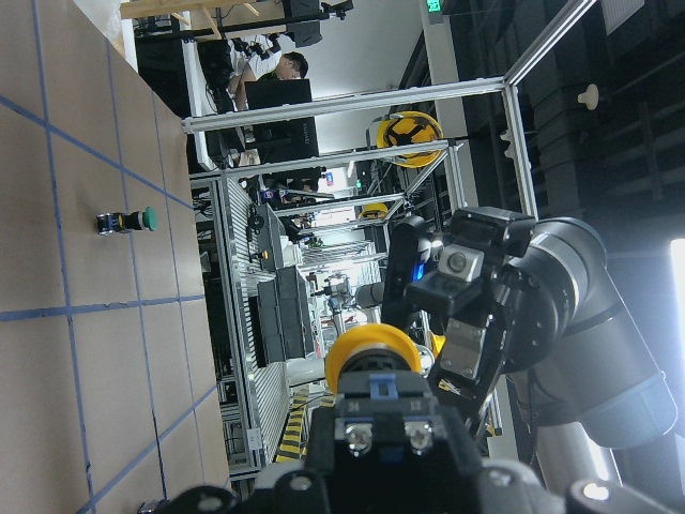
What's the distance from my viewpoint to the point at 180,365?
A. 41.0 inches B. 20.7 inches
A
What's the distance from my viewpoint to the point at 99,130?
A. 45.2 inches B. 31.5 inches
B
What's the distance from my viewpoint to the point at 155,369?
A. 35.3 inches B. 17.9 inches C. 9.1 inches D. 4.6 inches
A
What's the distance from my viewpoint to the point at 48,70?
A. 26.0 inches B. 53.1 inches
A
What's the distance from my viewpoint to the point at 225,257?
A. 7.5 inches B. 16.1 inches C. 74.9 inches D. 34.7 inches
C
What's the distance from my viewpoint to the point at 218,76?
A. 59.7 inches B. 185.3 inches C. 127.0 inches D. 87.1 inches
D
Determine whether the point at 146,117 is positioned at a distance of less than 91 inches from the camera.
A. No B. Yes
B
